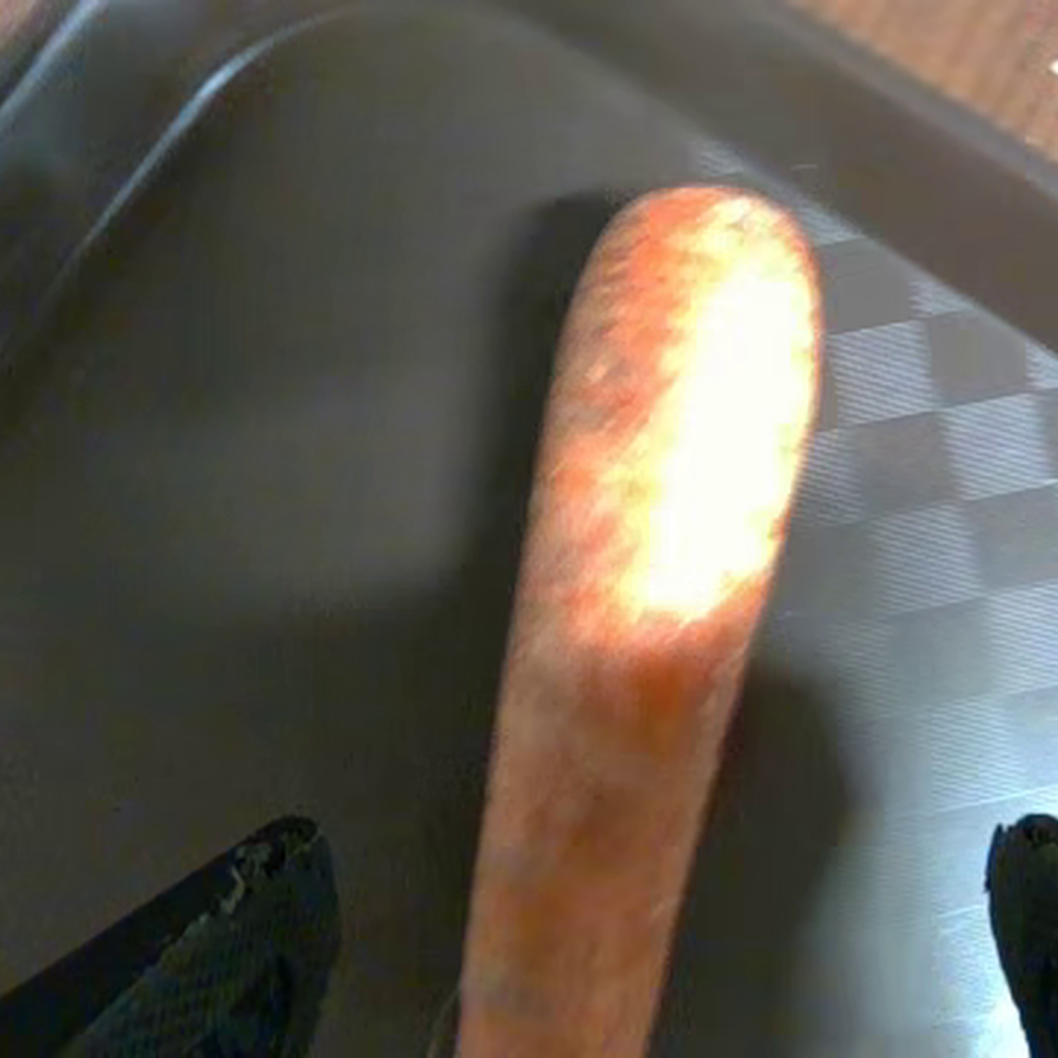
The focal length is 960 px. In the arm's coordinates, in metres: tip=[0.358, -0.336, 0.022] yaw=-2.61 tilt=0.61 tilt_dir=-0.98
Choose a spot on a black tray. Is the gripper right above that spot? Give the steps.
Black tray: pixel (110, 603)
Going straight down, the gripper lands at: (651, 856)
Gap right in the picture ≈ -0.074 m
Gap up in the picture ≈ 0.028 m
Picture right, in the arm's axes = (cos(yaw), sin(yaw)) = (cos(-2.61), sin(-2.61)) = (-0.862, -0.507)
Picture up, in the arm's axes = (-sin(yaw), cos(yaw)) = (0.507, -0.862)
Move = gap right × picture right + gap up × picture up = -0.074 × (-0.862, -0.507) + 0.028 × (0.507, -0.862) = (0.078, 0.013) m
Goal = tip + move = (0.358, -0.336) + (0.078, 0.013) = (0.436, -0.323) m
Distance to move = √(0.078² + 0.013²) = 0.079 m
Lined up (within 0.02 m)? 0.079 ≥ 0.02, so no
